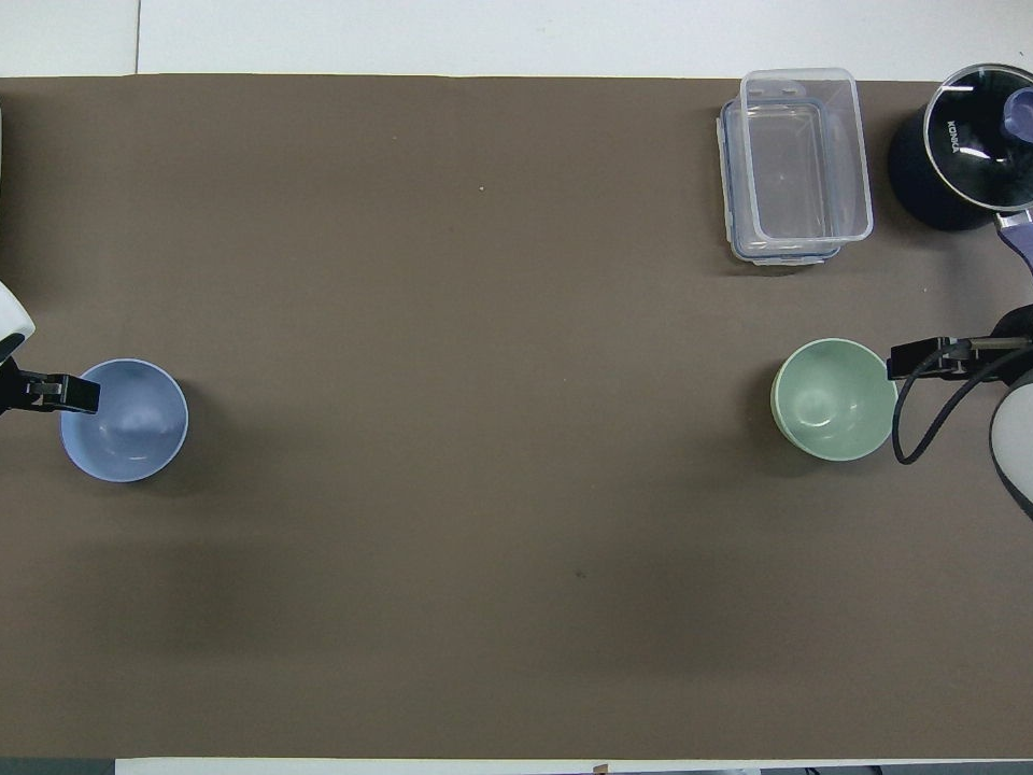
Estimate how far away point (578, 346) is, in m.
0.868
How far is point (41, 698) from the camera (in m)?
0.813
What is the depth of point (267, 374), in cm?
86.5
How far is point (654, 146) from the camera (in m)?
0.889
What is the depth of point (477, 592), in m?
0.835
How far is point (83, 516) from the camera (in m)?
0.838
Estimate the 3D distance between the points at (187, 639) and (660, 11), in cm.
93.6
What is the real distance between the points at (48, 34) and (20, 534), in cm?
60.8
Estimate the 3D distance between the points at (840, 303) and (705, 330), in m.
0.166
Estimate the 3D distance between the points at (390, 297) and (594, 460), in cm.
30.5
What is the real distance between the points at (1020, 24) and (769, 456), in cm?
63.4
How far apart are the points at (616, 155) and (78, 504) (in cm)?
75.1
